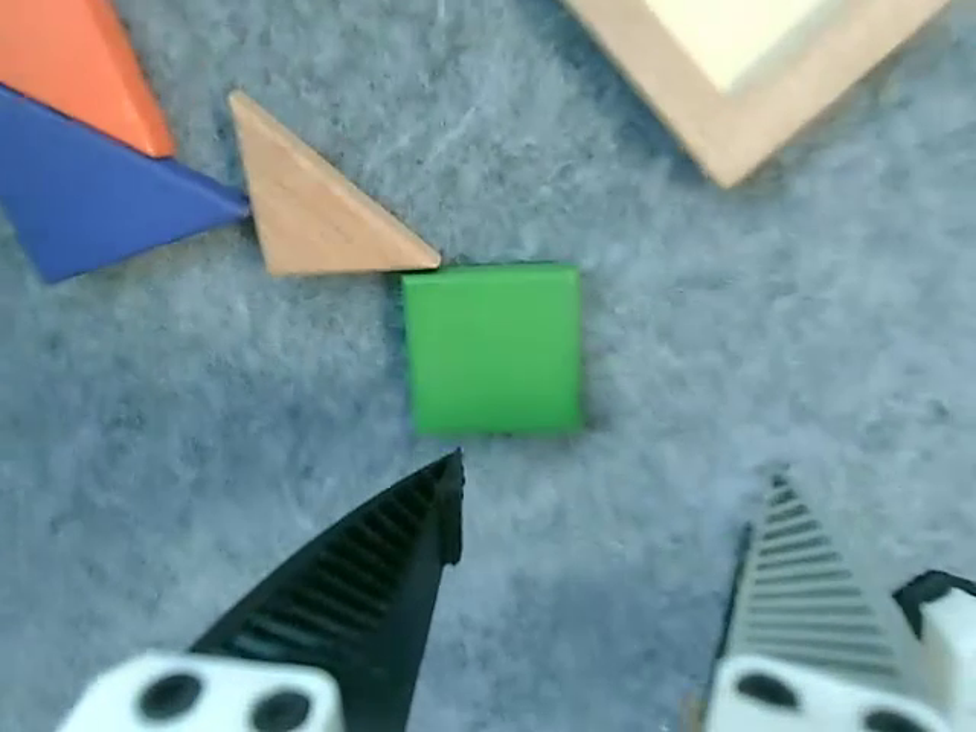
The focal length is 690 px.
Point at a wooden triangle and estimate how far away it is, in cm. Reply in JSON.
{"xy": [313, 214], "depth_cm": 13.2}
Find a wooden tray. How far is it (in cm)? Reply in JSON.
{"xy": [732, 138], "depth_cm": 12.2}
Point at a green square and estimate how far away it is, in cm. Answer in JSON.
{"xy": [491, 348], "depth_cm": 14.0}
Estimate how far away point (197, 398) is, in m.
0.160
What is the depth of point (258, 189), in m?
0.131
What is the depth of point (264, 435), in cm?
16.2
